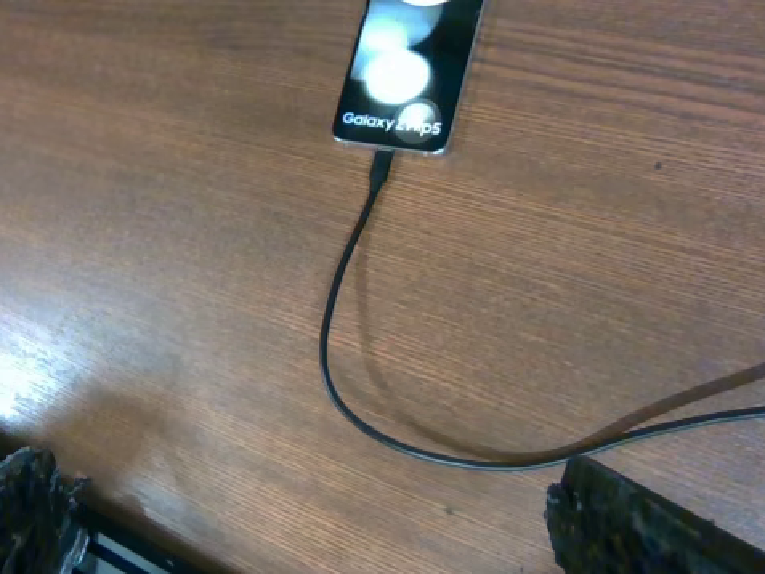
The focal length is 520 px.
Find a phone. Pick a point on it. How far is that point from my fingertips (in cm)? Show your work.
Where the fingertips would meet: pixel (311, 478), depth ≈ 9.5 cm
Phone: pixel (419, 32), depth ≈ 31.0 cm
Ahead = object depth - fingertip depth = 31.0 - 9.5 = 21.5 cm
Right of the fingertips ≈ 6.4 cm
Down from the fingertips ≈ -18.7 cm
Distance = √(ahead² + right² + down²) = √(21.5² + 6.4² + (-18.7)²) = 29.2 cm
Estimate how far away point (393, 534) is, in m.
0.278
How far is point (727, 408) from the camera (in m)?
0.240
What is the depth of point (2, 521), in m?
0.077
